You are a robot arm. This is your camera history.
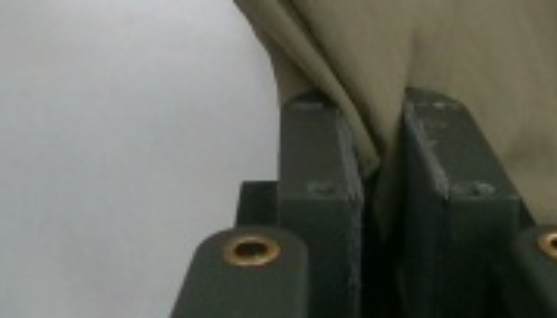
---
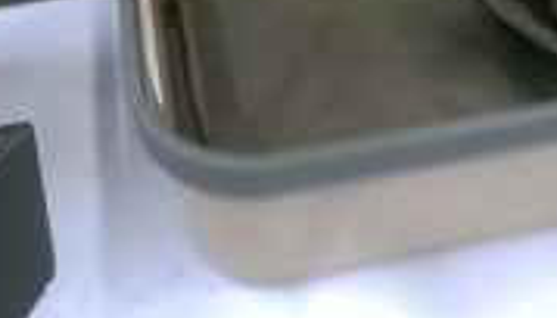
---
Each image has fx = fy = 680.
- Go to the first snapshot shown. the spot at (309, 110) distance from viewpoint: 10.2 centimetres
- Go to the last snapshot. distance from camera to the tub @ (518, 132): 19.3 centimetres
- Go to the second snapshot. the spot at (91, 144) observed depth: 30.5 centimetres
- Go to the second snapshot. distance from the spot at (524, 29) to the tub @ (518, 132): 8.5 centimetres
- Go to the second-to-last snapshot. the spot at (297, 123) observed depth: 9.9 centimetres
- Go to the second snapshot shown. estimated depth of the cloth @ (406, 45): 31.2 centimetres
